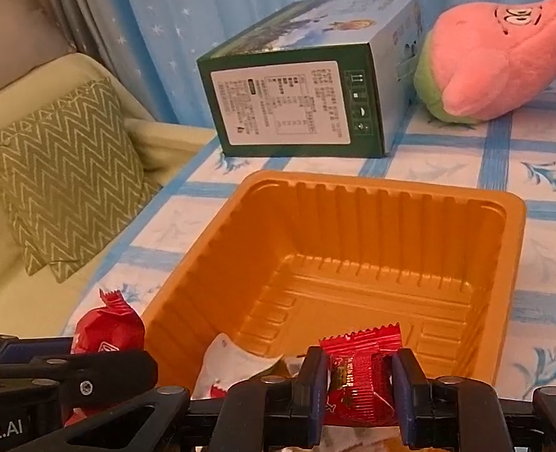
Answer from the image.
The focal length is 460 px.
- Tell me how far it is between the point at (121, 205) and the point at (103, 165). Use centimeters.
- 11.5 cm
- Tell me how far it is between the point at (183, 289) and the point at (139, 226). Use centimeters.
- 21.1 cm
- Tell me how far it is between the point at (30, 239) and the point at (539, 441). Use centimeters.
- 123.9 cm
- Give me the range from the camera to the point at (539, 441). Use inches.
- 2.9 in
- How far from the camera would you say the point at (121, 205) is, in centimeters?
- 116.5 cm
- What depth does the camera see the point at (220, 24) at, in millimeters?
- 1053 mm
